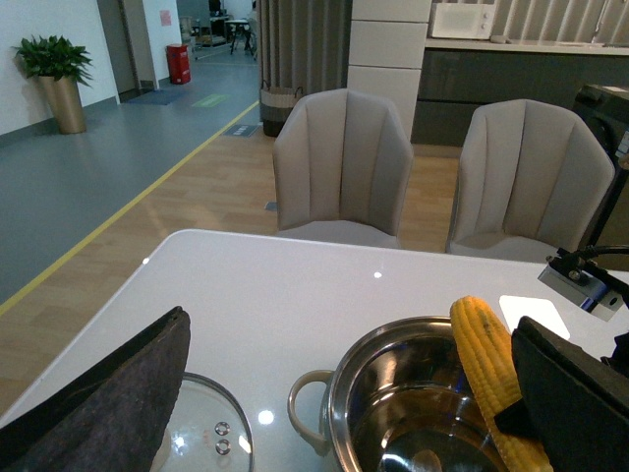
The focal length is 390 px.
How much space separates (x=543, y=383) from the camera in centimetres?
8.8

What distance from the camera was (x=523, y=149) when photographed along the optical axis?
132.1cm

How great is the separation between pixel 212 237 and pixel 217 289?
18.0cm

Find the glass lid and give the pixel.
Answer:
(206, 432)

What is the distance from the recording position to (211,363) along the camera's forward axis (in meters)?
0.551

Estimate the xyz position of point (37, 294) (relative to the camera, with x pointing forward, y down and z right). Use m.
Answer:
(1.868, 0.252, -1.325)

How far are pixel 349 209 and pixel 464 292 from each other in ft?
2.855

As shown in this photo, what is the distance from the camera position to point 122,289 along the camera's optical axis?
27.16 inches

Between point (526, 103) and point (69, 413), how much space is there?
153.2 cm

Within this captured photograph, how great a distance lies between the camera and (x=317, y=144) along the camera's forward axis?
142.5 centimetres

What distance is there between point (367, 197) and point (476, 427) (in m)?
1.135

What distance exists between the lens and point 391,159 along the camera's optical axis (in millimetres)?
1344

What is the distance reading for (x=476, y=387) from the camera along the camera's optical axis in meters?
0.275

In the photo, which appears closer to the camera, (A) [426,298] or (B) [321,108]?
(A) [426,298]

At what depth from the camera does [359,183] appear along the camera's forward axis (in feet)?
4.811

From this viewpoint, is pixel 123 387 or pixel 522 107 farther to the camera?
pixel 522 107

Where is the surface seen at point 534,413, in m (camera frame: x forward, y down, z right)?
(0.091, 0.040, 0.051)

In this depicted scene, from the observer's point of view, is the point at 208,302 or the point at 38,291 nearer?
the point at 208,302
